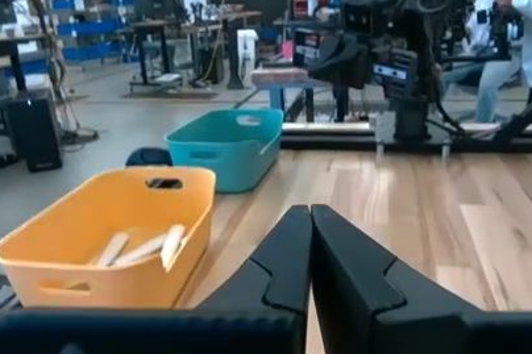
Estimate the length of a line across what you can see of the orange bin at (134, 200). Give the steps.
Actual size ≈ 18.6 cm
Edges: (4, 237), (208, 237)
Size in the image = 208 - 4 = 204 px
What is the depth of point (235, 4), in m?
5.19
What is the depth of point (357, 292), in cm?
6.5
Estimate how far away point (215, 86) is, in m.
5.67
